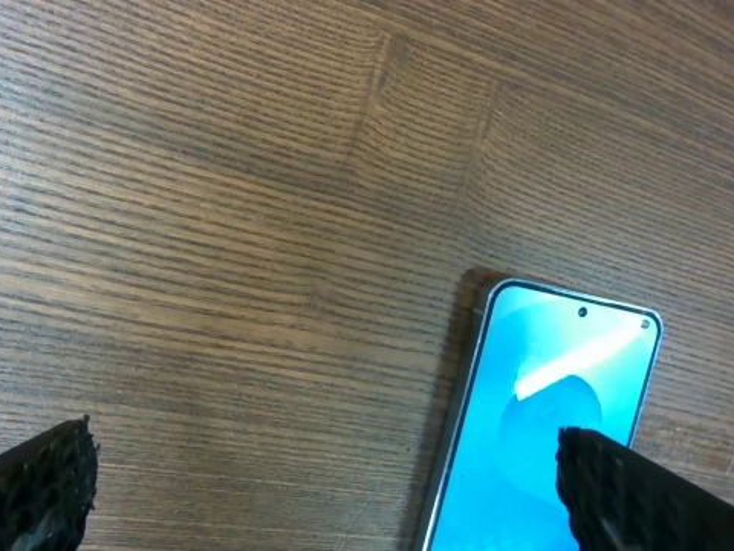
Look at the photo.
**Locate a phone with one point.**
[542, 421]

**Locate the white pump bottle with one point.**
No white pump bottle visible

